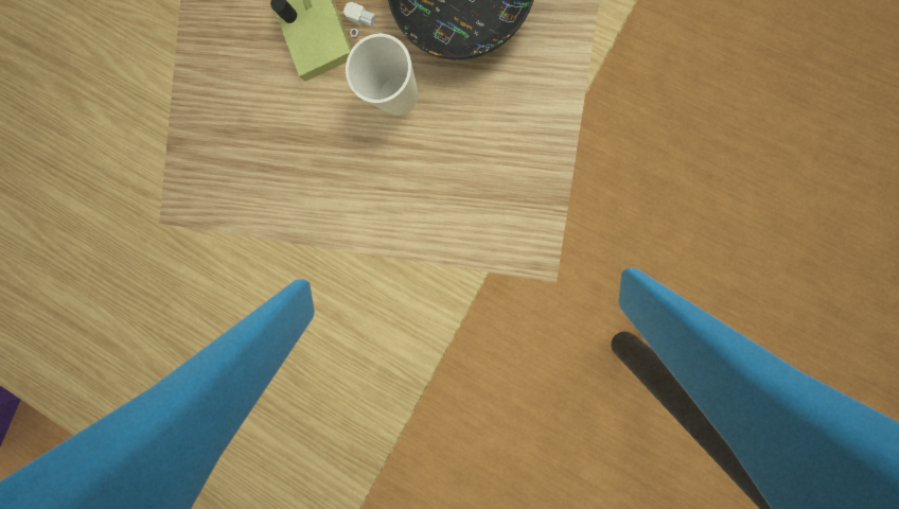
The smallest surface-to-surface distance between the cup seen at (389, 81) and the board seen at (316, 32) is 46mm.
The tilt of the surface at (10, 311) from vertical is 90 deg.
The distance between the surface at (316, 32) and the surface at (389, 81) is 105mm.
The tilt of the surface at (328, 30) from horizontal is 0 deg.
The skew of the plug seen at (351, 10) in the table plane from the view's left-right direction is 25 deg.
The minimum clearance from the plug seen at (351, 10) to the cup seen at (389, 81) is 63mm.
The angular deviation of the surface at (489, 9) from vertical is 90 deg.
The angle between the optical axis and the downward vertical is 9 deg.
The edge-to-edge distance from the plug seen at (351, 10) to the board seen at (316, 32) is 7mm.
